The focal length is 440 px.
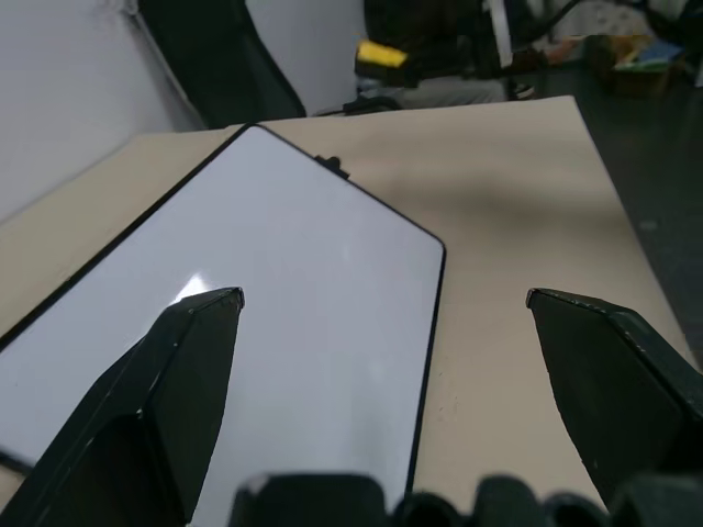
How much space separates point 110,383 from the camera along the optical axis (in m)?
0.062

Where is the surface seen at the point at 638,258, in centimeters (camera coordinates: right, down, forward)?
(23.4, -0.5, 35.4)

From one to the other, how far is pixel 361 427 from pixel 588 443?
0.175 m

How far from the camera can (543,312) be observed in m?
0.099

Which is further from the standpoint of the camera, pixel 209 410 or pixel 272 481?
pixel 209 410

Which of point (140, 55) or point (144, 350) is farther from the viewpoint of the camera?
point (140, 55)

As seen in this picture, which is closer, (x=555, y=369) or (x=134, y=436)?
(x=134, y=436)

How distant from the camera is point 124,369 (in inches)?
2.52

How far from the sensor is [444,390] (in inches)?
11.32

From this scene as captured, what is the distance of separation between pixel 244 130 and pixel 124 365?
34.1 cm

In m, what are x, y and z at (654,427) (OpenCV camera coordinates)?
(0.044, 0.024, 0.063)

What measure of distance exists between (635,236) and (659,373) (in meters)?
0.376

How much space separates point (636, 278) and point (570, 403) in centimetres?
30.9

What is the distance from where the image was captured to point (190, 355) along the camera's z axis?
71 mm

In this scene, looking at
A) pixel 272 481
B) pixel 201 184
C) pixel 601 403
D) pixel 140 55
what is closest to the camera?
pixel 272 481

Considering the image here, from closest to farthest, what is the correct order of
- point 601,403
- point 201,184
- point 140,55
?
point 601,403, point 201,184, point 140,55

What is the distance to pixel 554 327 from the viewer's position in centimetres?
9.3

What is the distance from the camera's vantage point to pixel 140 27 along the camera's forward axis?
92.5 centimetres

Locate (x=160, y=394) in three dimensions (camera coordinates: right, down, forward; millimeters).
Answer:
(-27, 18, 61)

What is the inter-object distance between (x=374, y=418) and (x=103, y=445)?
0.206 meters

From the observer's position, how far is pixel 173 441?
0.210ft

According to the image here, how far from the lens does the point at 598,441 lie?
76 millimetres
